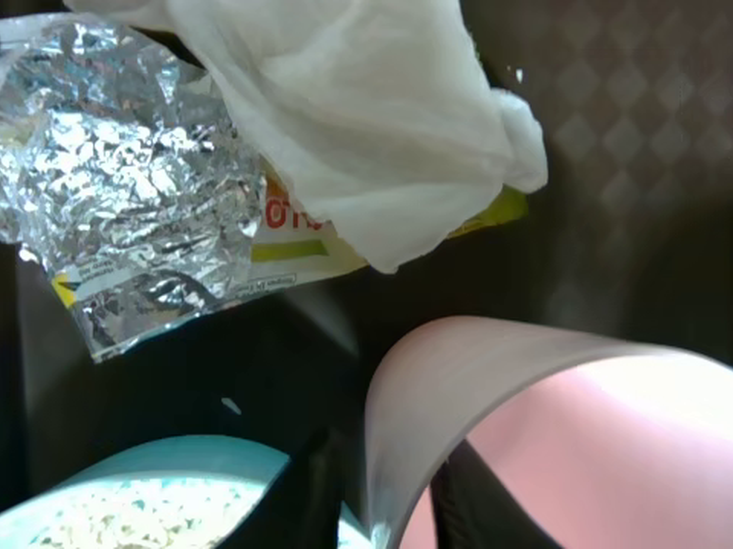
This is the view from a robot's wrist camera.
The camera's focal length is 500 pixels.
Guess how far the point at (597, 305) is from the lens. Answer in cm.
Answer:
16.3 cm
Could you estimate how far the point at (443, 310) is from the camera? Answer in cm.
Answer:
15.5 cm
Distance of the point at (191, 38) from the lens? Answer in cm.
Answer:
11.2 cm
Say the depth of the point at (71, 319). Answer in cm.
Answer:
13.8 cm
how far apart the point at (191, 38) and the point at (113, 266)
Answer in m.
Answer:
0.055 m
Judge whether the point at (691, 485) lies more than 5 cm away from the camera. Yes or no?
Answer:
Yes
